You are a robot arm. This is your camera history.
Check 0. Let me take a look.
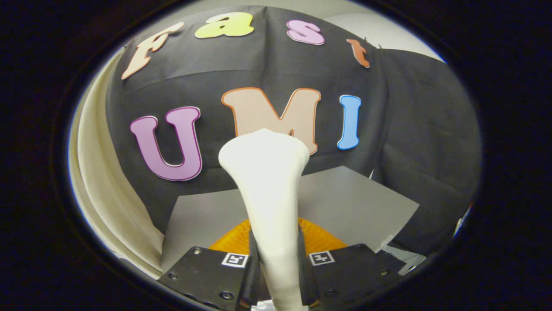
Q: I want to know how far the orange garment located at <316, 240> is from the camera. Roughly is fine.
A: about 9 centimetres
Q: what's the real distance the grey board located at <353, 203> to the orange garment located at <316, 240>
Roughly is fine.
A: about 23 centimetres
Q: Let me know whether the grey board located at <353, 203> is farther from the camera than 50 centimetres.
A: no
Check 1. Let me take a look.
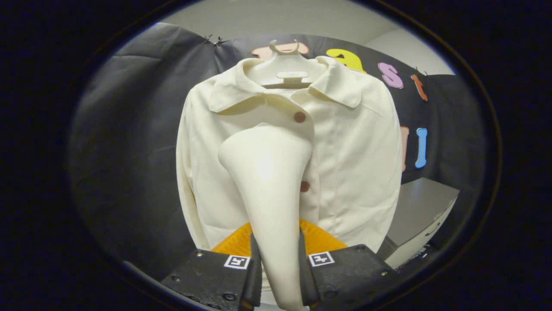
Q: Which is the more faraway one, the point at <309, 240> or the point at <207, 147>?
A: the point at <207, 147>
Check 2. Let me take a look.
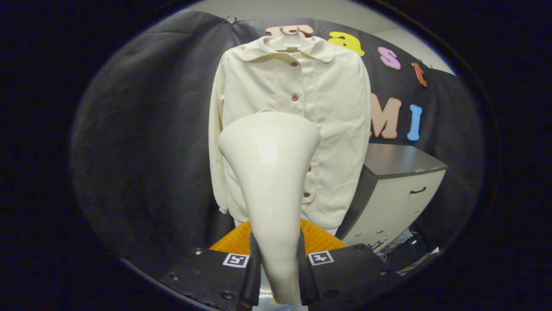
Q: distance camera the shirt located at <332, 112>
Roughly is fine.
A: about 29 centimetres
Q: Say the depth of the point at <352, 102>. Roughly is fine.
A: about 27 centimetres
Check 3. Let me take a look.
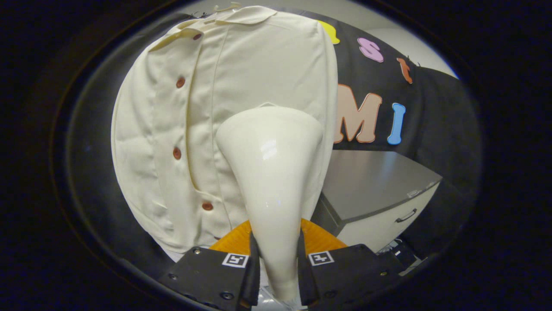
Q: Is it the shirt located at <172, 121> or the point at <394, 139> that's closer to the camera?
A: the shirt located at <172, 121>
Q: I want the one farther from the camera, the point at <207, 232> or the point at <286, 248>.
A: the point at <207, 232>
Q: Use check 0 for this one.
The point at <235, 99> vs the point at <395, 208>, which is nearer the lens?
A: the point at <395, 208>
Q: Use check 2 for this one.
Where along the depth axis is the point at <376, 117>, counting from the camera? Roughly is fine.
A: about 63 centimetres
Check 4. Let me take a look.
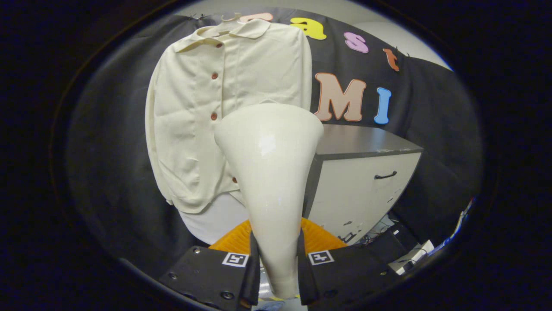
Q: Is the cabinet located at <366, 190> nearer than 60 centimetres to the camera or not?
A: yes
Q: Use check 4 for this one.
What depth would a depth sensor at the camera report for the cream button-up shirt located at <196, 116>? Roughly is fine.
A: about 25 centimetres
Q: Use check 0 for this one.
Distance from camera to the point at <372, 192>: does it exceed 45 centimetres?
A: no
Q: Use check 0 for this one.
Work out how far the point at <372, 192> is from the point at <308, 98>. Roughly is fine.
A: about 42 centimetres
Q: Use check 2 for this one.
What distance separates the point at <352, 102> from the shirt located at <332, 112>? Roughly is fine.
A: about 6 centimetres
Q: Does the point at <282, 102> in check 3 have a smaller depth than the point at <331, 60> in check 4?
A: yes
